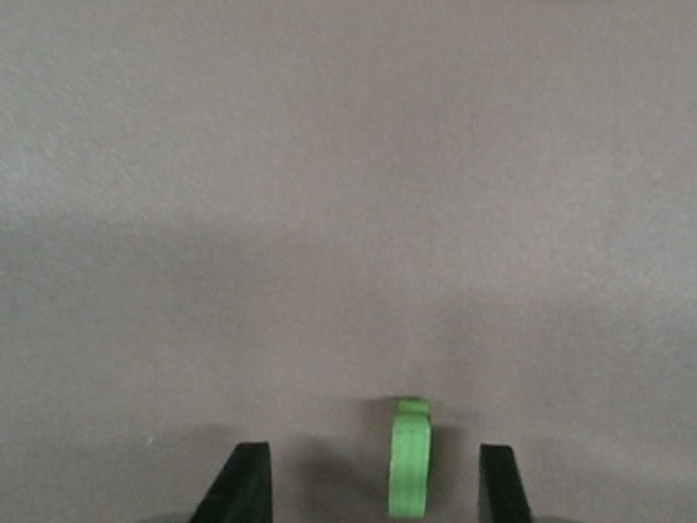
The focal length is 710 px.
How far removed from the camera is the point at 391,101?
169 millimetres

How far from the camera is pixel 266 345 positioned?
17.1 centimetres

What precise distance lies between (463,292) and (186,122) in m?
0.08

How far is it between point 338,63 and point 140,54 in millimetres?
47

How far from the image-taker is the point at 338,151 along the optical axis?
0.17m

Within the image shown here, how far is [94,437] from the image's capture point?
17.3cm

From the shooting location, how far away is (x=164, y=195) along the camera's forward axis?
17.2 centimetres

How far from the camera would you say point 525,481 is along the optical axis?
0.17 meters

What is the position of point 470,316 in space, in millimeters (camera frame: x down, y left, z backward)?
(13, -29, -169)

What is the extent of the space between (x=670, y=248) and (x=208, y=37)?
12.2 centimetres

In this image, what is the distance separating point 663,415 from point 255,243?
10.6cm

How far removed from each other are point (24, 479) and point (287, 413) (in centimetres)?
6.3

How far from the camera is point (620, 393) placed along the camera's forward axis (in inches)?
6.58

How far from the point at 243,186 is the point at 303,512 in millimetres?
78

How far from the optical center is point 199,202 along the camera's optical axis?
172mm

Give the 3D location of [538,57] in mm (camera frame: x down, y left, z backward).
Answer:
(-49, -46, -167)

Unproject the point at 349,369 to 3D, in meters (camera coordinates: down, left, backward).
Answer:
(0.026, 0.000, -0.170)

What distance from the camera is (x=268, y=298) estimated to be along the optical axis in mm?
171
